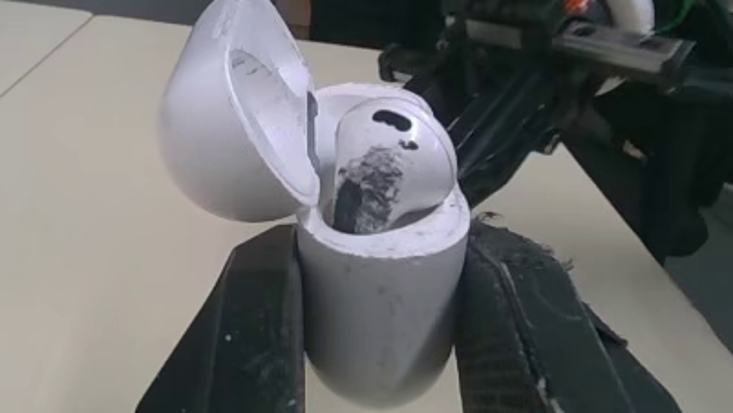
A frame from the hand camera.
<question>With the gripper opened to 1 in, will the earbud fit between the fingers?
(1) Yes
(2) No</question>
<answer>(1)</answer>
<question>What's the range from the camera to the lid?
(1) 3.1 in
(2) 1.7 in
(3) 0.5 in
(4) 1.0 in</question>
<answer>(1)</answer>
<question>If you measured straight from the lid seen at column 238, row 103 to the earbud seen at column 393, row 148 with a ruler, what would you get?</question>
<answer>0.7 in.</answer>
